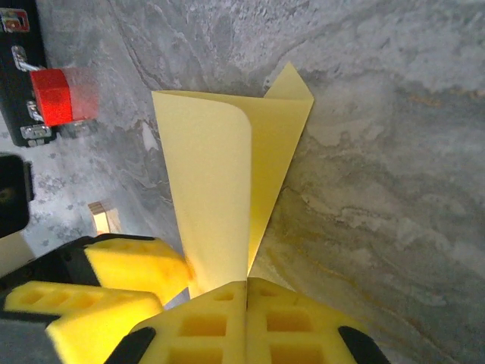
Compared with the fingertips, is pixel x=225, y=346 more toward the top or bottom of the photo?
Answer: Pixel x=225, y=346 is closer to the bottom edge than the fingertips.
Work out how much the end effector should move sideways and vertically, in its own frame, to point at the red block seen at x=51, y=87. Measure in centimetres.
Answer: Go 20.8 centimetres left and 3.0 centimetres up.
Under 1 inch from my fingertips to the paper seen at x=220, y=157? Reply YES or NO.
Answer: NO.
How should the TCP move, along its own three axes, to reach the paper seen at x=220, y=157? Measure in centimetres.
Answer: Move the gripper 1.0 centimetres left, 3.3 centimetres up and 3.4 centimetres forward.
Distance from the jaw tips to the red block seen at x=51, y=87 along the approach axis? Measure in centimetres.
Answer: About 26.1 centimetres.
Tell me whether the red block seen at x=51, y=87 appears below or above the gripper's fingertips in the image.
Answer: The red block seen at x=51, y=87 appears above the gripper's fingertips in the image.
